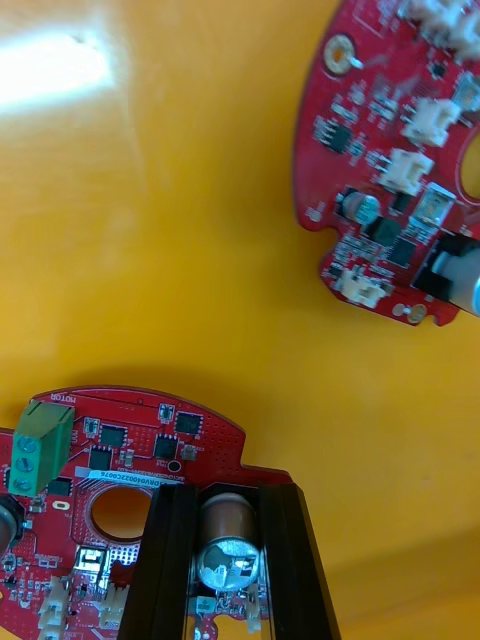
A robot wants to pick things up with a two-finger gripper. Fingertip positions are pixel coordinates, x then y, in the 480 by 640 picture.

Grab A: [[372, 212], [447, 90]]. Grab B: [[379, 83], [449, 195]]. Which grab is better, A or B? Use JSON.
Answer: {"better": "B", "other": "blocked"}

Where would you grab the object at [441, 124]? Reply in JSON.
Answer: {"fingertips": [[342, 114], [476, 173]]}

